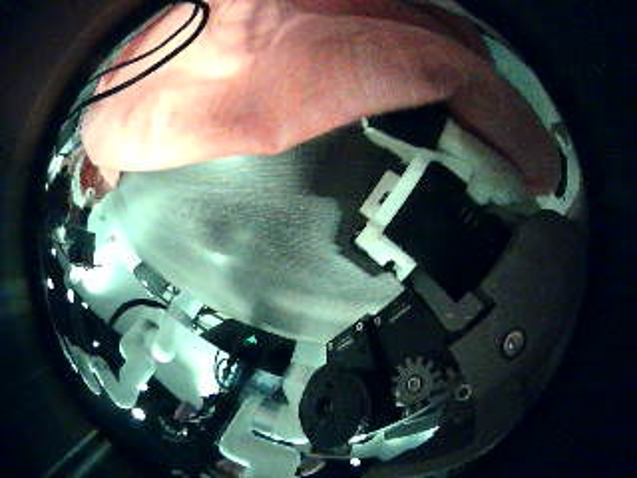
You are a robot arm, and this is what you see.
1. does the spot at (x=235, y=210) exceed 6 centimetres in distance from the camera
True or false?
true
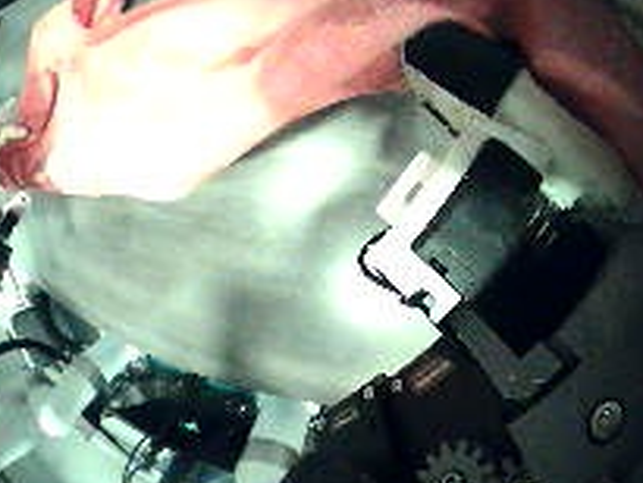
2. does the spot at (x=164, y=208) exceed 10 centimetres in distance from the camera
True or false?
true
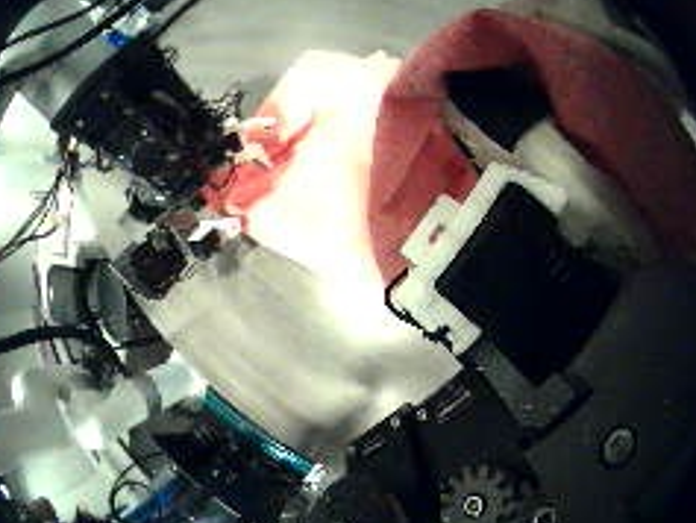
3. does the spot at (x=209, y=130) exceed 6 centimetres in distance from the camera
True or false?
true
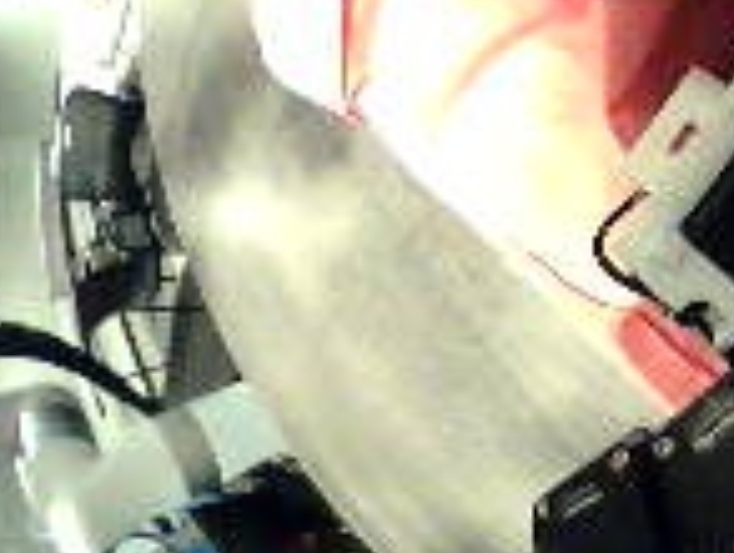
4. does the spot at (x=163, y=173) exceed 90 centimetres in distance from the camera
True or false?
false
